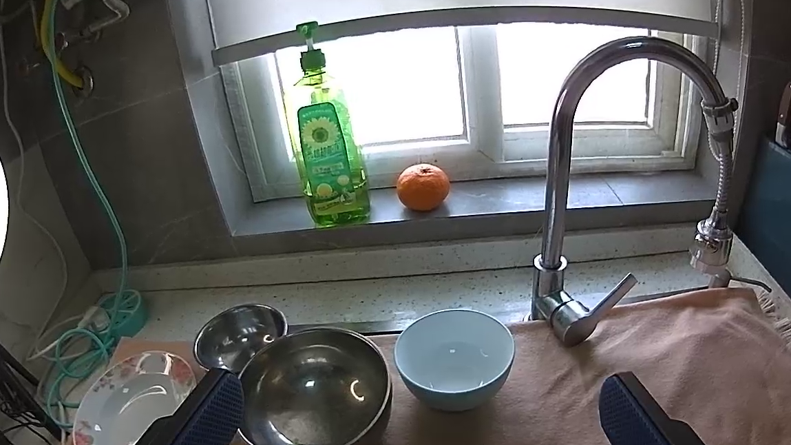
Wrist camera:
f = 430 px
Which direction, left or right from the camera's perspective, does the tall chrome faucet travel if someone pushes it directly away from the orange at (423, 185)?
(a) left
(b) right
(b)
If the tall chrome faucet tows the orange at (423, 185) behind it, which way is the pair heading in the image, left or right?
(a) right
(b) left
(a)
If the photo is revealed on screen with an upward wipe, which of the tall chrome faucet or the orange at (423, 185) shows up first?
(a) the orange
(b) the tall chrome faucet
(b)
